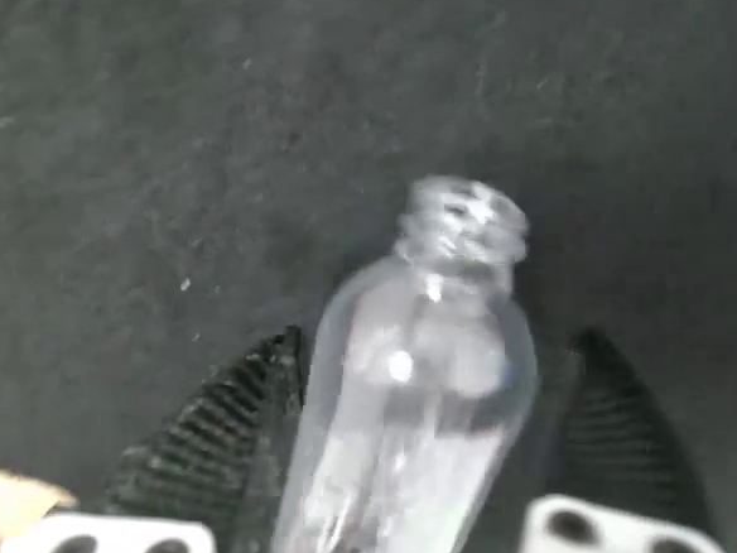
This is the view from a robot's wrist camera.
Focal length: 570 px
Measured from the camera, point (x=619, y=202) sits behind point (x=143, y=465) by 0.8 inches.
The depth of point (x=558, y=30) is 3.8 inches.
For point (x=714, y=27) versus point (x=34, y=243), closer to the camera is point (x=714, y=27).
